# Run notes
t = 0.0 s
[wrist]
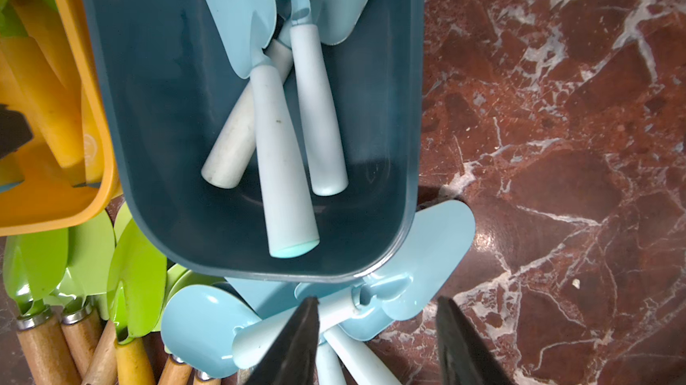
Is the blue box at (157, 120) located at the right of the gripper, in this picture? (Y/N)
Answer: N
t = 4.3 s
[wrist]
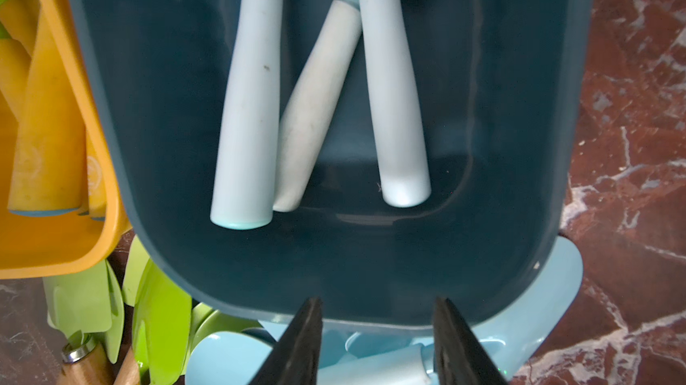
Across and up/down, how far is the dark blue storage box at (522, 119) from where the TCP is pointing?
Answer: 2.0 inches to the right; 2.1 inches up
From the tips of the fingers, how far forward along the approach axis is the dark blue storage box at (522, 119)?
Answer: 1.3 inches
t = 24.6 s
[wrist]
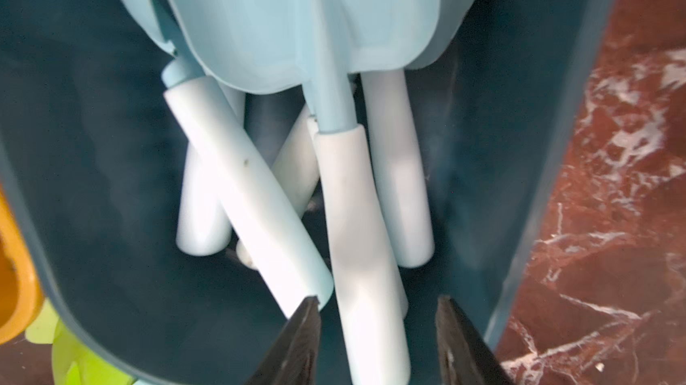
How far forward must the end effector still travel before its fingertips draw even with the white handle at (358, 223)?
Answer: 0.6 inches
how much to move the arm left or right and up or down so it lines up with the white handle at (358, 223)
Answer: 0.3 inches to the left; 0.9 inches up
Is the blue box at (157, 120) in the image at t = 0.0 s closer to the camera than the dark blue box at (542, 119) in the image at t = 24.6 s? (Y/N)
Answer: N
